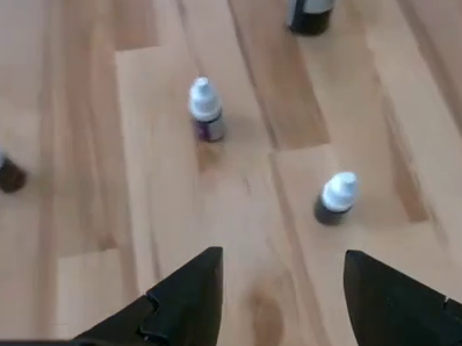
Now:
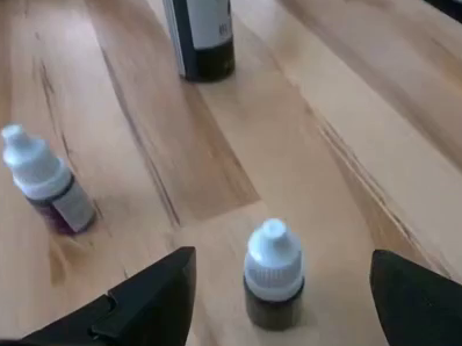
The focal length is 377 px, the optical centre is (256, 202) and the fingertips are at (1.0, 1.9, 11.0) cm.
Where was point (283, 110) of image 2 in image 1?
[359, 76]
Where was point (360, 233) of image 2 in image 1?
[389, 178]
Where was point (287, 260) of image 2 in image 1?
[350, 193]
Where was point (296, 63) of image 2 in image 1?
[376, 28]
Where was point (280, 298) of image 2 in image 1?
[339, 210]
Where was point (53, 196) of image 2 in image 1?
[209, 121]
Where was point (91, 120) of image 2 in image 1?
[216, 49]
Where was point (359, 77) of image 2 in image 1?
[421, 53]
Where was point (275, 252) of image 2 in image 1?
[345, 189]
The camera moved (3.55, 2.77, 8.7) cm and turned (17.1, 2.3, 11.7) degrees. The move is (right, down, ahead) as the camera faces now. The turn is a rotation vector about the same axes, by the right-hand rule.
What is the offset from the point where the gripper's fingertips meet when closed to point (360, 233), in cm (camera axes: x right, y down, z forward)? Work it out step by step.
In image 1: (389, 178)
Lens distortion: small
With the camera's turn undone = (389, 178) rotated by (-17.1, -2.3, -11.7) degrees = (378, 265)
Parallax in y = 265 - 233 = 32 px
Pixels from centre = 265 - 202 = 63 px
Depth = (focal length * move down - pixels from centre * move ahead) / parallax = (377 * 2.77 - 63 * 8.7) / 32 = (1044.29 - 548.1) / 32 = 496.19 / 32 = 15.5 cm
Right of the camera = (x - centre x) * depth / focal length = (360 - 256) * 15.5 / 377 = 4.3 cm
Down from the camera = (y - centre y) * depth / focal length = (233 - 202) * 15.5 / 377 = 1.3 cm
From the fingertips = (right, down, depth) - fingertips = (4.3, 1.3, 15.5) - (1.0, 1.9, 11.0) = (3.3, -0.6, 4.5) cm
Would the fingertips close on that exact spot? no
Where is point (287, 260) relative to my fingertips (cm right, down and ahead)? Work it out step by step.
In image 1: (350, 193)
Lens distortion: small
With the camera's turn undone = (350, 193) rotated by (-17.1, -2.3, -11.7) degrees = (345, 289)
Parallax in x = 345 - 287 = 58 px
Pixels from centre = 345 - 256 = 89 px
Depth = (focal length * move right - pixels from centre * move ahead) / parallax = (377 * 3.55 - 89 * 8.7) / 58 = (1338.35 - 774.3) / 58 = 564.05 / 58 = 9.7 cm
Right of the camera = (x - centre x) * depth / focal length = (287 - 256) * 9.7 / 377 = 0.8 cm
Down from the camera = (y - centre y) * depth / focal length = (260 - 202) * 9.7 / 377 = 1.5 cm
From the fingertips = (right, down, depth) - fingertips = (0.8, 1.5, 9.7) - (1.0, 1.9, 11.0) = (-0.2, -0.4, -1.3) cm
Would the fingertips close on that exact spot? yes
